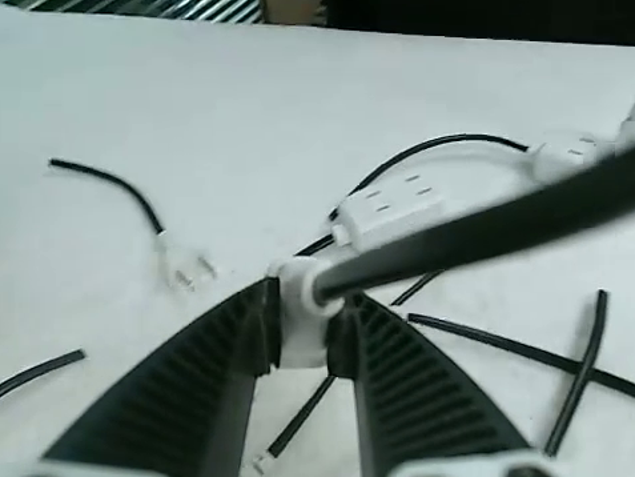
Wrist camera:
What's the camera depth reading for the white plug at pixel 293,281?
12.8cm

depth of point 614,123 relative to point 539,347, how much more
10.1cm

Can you tell how far point 233,32 is from the camera?
52.9cm

Is point 211,43 farther from the camera than point 213,476, or is it the other way around?
Point 211,43

For this photo, is point 217,419 or point 75,341 closer to the camera?
Point 217,419

I'm wondering how far point 539,347 is from the white plug at pixel 293,281.
15.7cm

